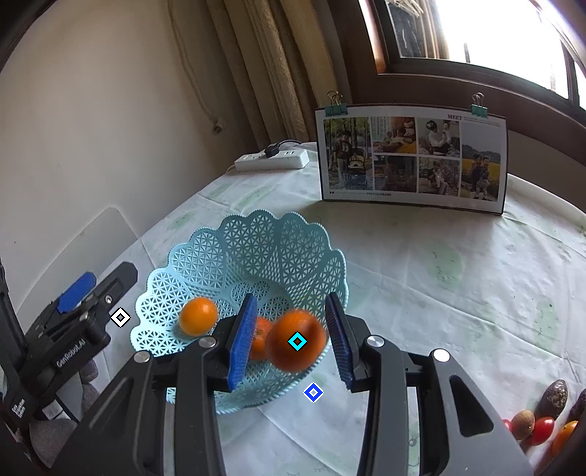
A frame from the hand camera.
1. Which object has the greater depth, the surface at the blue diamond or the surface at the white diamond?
The surface at the white diamond
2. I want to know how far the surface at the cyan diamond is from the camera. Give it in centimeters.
About 10.5 cm
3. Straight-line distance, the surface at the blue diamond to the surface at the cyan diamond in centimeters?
About 8.6 cm
